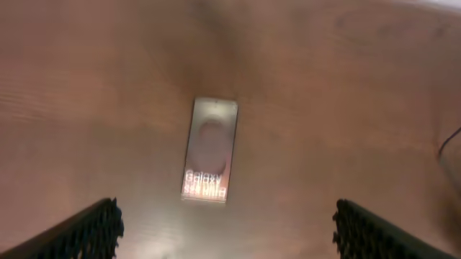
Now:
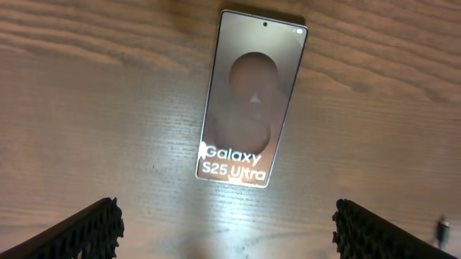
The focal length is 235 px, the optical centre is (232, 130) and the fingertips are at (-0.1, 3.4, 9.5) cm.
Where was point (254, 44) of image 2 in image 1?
[211, 115]
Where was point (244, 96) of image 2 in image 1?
[208, 142]
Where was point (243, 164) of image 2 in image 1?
[211, 184]
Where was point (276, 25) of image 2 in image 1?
[222, 104]
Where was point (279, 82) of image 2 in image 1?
[226, 134]
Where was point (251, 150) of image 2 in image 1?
[215, 171]
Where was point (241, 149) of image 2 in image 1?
[209, 172]
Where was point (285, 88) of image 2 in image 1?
[230, 136]
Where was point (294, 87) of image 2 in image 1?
[235, 135]
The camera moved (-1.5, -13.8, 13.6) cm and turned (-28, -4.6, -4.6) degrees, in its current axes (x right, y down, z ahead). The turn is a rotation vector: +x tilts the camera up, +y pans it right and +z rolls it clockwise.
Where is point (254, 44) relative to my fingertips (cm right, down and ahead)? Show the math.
Match in image 1: (211, 115)
Lens distortion: small
With the camera's turn undone = (211, 115) rotated by (28, 4.6, 4.6) degrees = (235, -16)
Disparity in y = -16 − 44 = -60 px
Pixels from centre = -16 − 130 = -146 px
Depth = (focal length × move down − pixels from centre × move ahead) / disparity = (235 × (-13.8) − (-146) × 13.6) / (-60) = (-3243 − (-1985.6)) / (-60) = -1257.4 / (-60) = 21.0 cm
Right of the camera = (x − centre x) × depth / focal length = (254 − 232) × 21.0 / 235 = 2.0 cm
Down from the camera = (y − centre y) × depth / focal length = (44 − 130) × 21.0 / 235 = -7.7 cm
From the fingertips = (right, down, depth) − fingertips = (2.0, -7.7, 21.0) − (-0.1, 3.4, 9.5) = (2.1, -11.1, 11.5) cm
Is that point where the fingertips would close? no
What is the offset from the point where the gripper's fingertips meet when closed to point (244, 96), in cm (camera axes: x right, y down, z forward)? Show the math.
Match in image 1: (208, 142)
Lens distortion: small
With the camera's turn undone = (208, 142) rotated by (28, 4.6, 4.6) degrees = (230, 19)
Disparity in y = 19 − 96 = -77 px
Pixels from centre = 19 − 130 = -111 px
Depth = (focal length × move down − pixels from centre × move ahead) / disparity = (235 × (-13.8) − (-111) × 13.6) / (-77) = (-3243 − (-1509.6)) / (-77) = -1733.4 / (-77) = 22.5 cm
Right of the camera = (x − centre x) × depth / focal length = (244 − 232) × 22.5 / 235 = 1.1 cm
Down from the camera = (y − centre y) × depth / focal length = (96 − 130) × 22.5 / 235 = -3.3 cm
From the fingertips = (right, down, depth) − fingertips = (1.1, -3.3, 22.5) − (-0.1, 3.4, 9.5) = (1.2, -6.7, 13.0) cm
Is that point where the fingertips would close? no
